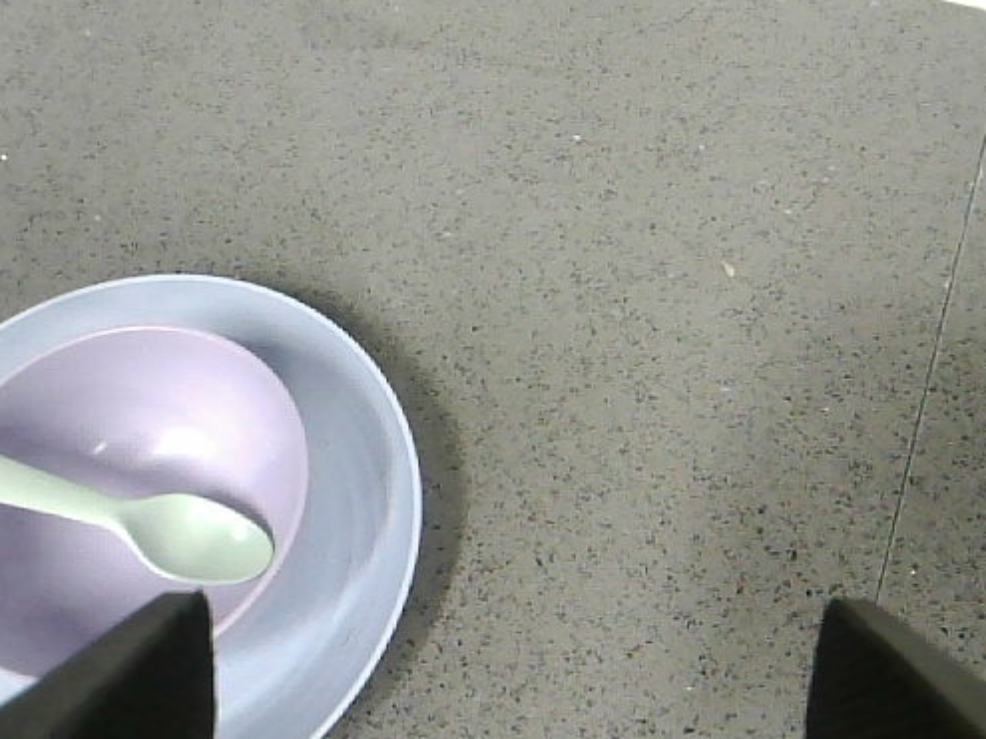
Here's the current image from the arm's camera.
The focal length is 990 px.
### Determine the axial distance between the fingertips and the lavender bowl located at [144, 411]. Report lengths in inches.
That'd be 11.0 inches.

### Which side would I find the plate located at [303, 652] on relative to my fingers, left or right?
Left, no doubt.

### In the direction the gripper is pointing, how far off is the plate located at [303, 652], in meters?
The plate located at [303, 652] is 0.213 meters ahead.

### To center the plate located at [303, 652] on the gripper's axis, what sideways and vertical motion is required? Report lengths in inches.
Move 3.2 inches left and 5.5 inches down.

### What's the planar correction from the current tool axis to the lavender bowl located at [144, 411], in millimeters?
It's 153 millimeters left and 70 millimeters down.

